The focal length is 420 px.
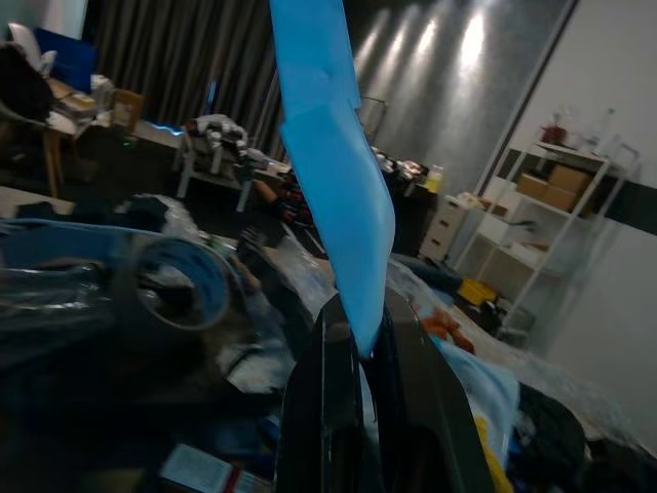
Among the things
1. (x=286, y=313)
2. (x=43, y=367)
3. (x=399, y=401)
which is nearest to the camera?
(x=399, y=401)

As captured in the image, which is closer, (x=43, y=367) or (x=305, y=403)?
(x=305, y=403)

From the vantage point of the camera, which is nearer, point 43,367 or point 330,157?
point 330,157

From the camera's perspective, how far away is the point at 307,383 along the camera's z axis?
7.1 cm

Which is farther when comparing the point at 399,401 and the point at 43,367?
the point at 43,367

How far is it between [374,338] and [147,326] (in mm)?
240

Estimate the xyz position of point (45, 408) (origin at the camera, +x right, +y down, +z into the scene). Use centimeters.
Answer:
(-16.4, 9.6, 24.0)

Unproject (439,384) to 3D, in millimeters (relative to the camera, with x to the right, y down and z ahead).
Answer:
(18, 24, 70)

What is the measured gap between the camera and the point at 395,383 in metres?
0.07

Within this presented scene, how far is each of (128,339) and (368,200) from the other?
0.26 m

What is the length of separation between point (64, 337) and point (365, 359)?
0.25 metres

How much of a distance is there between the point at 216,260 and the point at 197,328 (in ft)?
0.18

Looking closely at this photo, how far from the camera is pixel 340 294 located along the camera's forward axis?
78mm

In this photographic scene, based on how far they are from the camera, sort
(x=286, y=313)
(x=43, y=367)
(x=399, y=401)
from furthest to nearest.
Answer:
(x=286, y=313), (x=43, y=367), (x=399, y=401)

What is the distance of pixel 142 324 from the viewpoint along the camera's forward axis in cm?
27.8

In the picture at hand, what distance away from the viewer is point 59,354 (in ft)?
0.84

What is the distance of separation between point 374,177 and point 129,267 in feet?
0.88

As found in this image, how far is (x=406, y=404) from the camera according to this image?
0.216ft

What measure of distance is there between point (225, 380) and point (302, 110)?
9.61 inches

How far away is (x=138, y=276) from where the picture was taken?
0.977 ft

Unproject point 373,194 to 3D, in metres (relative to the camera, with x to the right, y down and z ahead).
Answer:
(0.008, -0.009, 0.077)

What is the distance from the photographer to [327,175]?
0.08 metres

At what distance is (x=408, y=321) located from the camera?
8.2 centimetres
